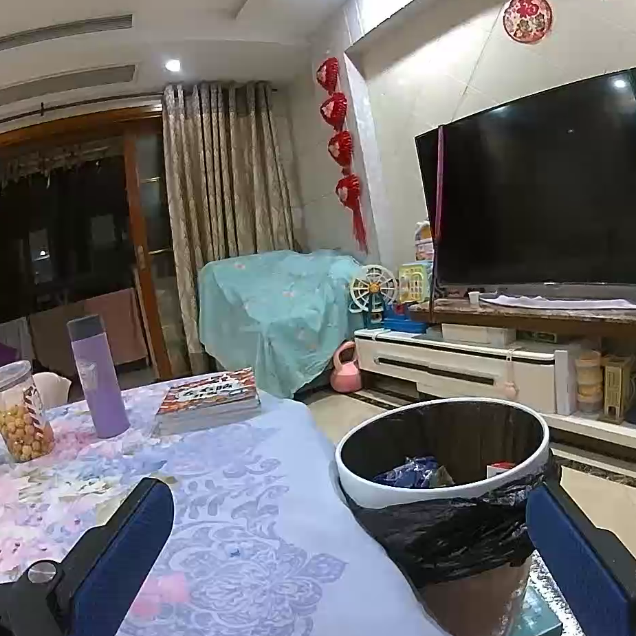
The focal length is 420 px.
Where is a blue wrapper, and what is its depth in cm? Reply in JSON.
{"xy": [411, 472], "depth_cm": 42.9}
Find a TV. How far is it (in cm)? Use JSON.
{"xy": [566, 183], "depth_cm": 120.2}
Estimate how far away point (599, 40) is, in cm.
101.9
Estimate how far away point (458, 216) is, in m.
1.637
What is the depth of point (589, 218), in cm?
117.2
